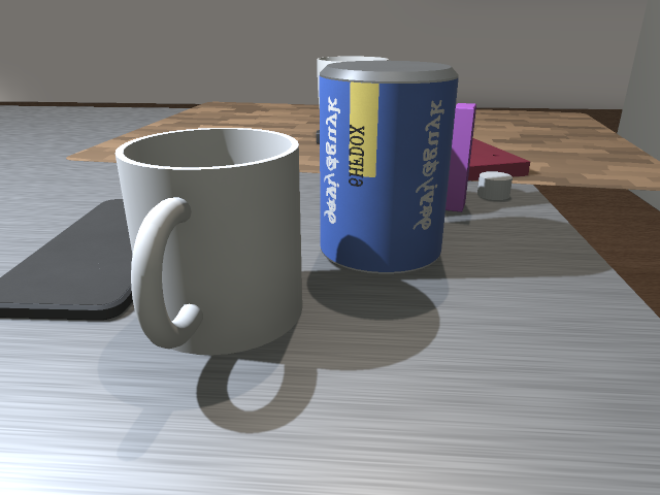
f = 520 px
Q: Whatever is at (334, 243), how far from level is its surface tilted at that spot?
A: Around 90°
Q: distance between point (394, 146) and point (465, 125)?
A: Around 12.6 centimetres
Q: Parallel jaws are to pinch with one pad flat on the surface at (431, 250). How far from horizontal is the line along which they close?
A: Around 0°
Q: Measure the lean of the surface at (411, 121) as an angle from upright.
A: Around 0°
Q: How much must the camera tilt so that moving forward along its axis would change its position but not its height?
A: Around 24°
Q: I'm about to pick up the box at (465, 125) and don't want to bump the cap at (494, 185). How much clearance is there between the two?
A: Around 2.3 centimetres
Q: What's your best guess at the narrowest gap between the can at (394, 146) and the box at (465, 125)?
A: Around 5.6 centimetres
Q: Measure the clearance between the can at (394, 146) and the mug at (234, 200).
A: Around 3.2 centimetres
